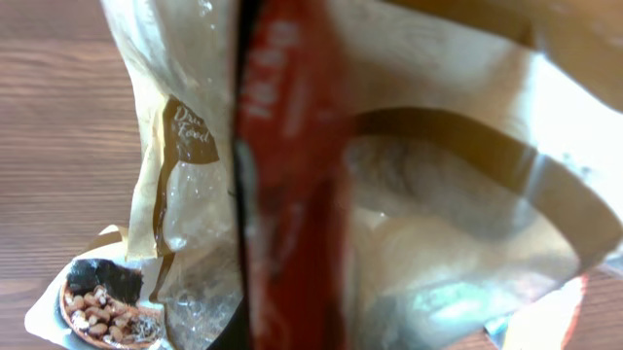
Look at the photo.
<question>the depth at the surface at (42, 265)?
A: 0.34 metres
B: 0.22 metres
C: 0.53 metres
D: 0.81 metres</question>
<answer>B: 0.22 metres</answer>
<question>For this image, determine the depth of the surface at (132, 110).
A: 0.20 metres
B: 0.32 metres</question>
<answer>A: 0.20 metres</answer>
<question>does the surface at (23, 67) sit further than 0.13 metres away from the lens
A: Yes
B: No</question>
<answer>A: Yes</answer>
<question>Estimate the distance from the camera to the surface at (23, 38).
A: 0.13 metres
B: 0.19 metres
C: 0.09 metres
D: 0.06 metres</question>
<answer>B: 0.19 metres</answer>
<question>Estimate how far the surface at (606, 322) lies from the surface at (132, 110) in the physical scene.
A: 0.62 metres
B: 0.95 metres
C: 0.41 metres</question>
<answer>C: 0.41 metres</answer>
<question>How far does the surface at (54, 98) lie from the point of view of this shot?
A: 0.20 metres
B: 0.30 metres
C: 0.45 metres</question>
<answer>A: 0.20 metres</answer>
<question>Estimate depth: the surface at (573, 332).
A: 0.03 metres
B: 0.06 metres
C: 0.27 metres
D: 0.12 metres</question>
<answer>C: 0.27 metres</answer>
